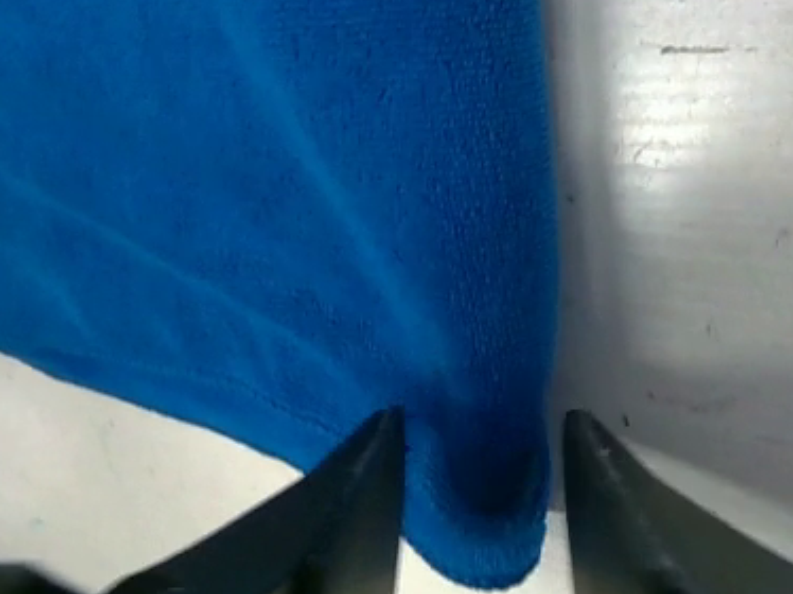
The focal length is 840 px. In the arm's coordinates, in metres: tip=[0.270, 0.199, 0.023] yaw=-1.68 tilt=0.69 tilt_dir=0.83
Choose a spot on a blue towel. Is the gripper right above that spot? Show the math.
Blue towel: at (172, 113)
Going straight down, the gripper lands at: (482, 429)
Error right in the image ≈ -0.070 m
Error up in the image ≈ 0.048 m
Image right, in the arm's axes = (cos(yaw), sin(yaw)) = (cos(-1.68), sin(-1.68)) = (-0.109, -0.994)
Image up, in the arm's axes = (-sin(yaw), cos(yaw)) = (0.994, -0.109)
Move = error right × image right + error up × image up = -0.070 × (-0.109, -0.994) + 0.048 × (0.994, -0.109) = (0.055, 0.064) m
Goal = tip + move = (0.270, 0.199) + (0.055, 0.064) = (0.325, 0.263) m
Distance to move = √(0.055² + 0.064²) = 0.084 m
Lined up (within 0.02 m)? 0.084 ≥ 0.02, so no
